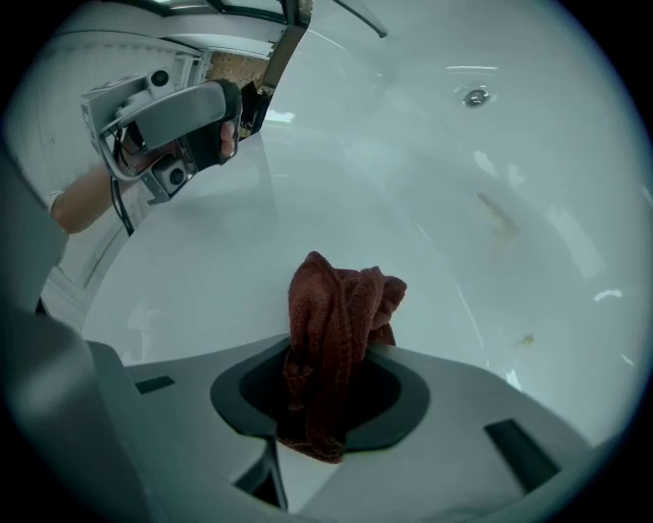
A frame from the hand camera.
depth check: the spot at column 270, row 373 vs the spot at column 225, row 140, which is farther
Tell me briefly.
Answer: Probably the spot at column 225, row 140.
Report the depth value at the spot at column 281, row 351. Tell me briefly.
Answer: Looks like 3.2 inches.
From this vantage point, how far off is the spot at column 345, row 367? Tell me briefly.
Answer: 2.9 inches.
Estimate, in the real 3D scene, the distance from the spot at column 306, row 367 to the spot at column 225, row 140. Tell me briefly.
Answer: Looks like 7.6 inches.
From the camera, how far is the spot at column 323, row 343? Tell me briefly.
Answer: The camera is 3.1 inches from the spot at column 323, row 343.
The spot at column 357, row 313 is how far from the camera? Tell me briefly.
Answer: The depth is 3.1 inches.
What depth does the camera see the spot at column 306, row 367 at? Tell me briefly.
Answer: Somewhere near 3.1 inches.
